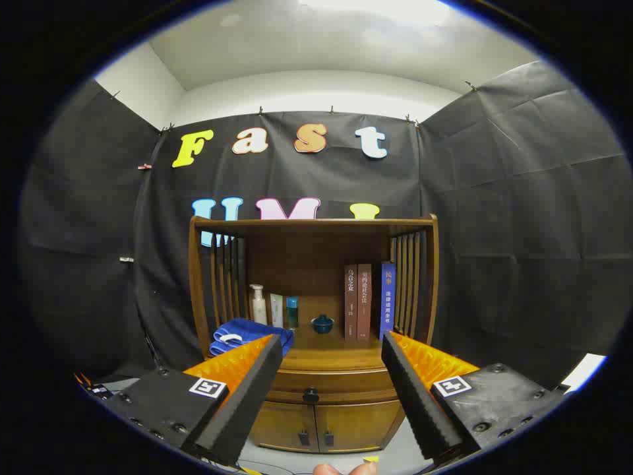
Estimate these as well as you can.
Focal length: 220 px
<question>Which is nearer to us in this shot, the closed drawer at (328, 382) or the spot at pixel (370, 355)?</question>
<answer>The closed drawer at (328, 382).</answer>
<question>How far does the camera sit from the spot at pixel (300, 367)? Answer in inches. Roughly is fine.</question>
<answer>16 in.</answer>
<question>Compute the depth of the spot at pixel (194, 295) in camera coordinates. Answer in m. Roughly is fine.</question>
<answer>0.41 m.</answer>
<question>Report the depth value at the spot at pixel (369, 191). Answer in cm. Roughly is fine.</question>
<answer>113 cm.</answer>
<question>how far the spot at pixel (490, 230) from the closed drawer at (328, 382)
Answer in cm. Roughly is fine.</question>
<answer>89 cm.</answer>
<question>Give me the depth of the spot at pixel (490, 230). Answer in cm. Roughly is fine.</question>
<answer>70 cm.</answer>
